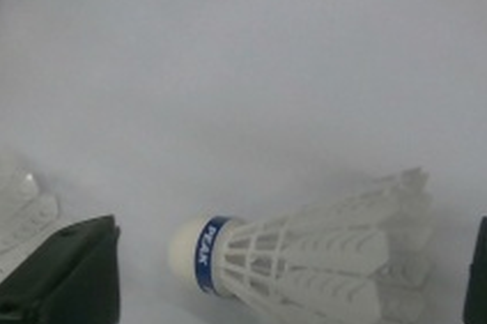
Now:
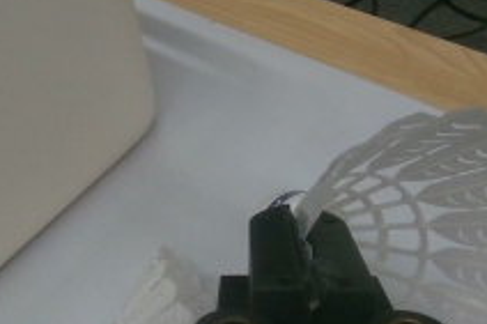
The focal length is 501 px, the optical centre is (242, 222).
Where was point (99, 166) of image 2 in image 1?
out of view
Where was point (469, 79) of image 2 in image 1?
out of view
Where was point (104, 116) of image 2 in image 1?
out of view
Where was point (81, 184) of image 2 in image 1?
out of view
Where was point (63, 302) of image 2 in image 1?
out of view
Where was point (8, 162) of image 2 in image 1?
out of view
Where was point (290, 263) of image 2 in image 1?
on the gripper
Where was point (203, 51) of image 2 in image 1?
out of view
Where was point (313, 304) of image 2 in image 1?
on the gripper
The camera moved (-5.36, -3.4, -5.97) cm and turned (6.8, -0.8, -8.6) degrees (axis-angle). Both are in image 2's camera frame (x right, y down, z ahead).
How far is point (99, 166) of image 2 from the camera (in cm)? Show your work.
Same point in image 1: out of view, so can't triangulate
Depth by eye: about 29.7 cm
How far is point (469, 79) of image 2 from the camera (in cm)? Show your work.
Same point in image 1: out of view, so can't triangulate
Depth by eye: about 36.9 cm
